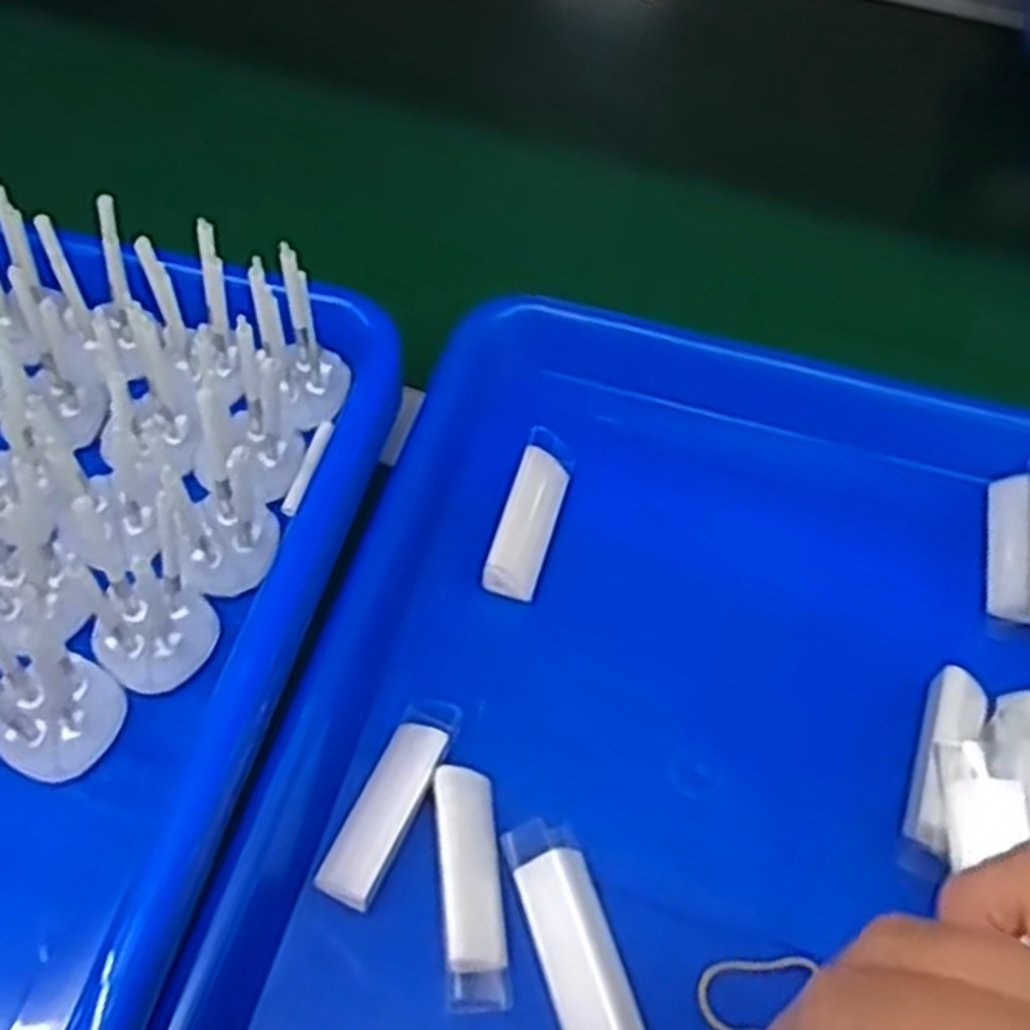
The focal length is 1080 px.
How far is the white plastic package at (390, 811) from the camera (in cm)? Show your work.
Endpoints: (435, 712), (336, 901)
Physical span ≈ 6.5 cm
Span in pixels = √((435 - 336)² + (901 - 712)²) = 213 px
Distance from the camera = focal length × physical span / span in pixels = 1080 × 6.5 / 213 = 33.0 cm
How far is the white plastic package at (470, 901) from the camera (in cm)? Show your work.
Endpoints: (463, 766), (480, 1009)
Physical span ≈ 7.1 cm
Span in pixels = √((480 - 463)² + (1009 - 766)²) = 244 px
Distance from the camera = focal length × physical span / span in pixels = 1080 × 7.1 / 244 = 31.4 cm
